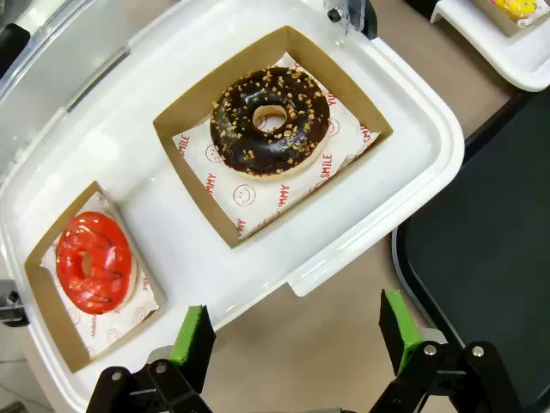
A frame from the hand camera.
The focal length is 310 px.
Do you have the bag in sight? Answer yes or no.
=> No
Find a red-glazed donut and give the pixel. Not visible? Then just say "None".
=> (94, 261)
